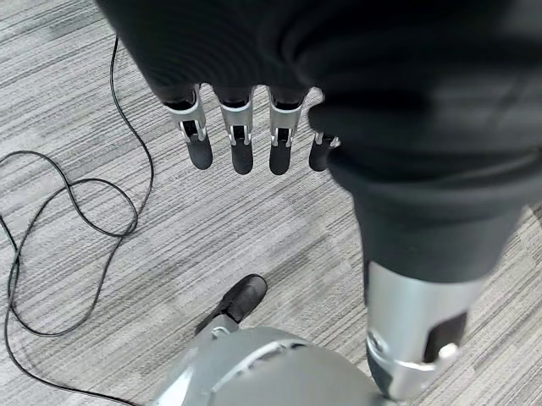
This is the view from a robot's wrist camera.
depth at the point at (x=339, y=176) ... 4 in
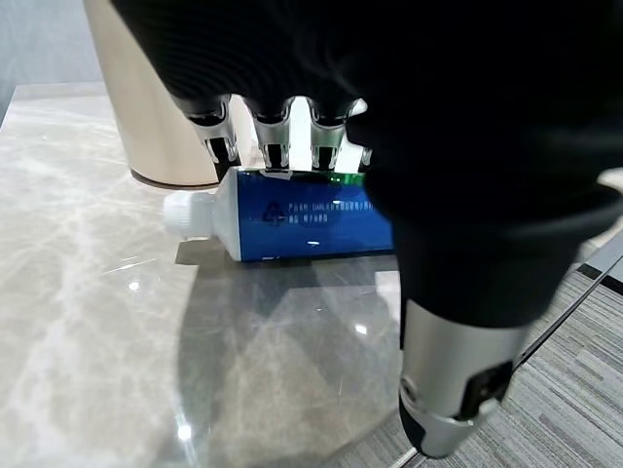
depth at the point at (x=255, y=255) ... 6 in
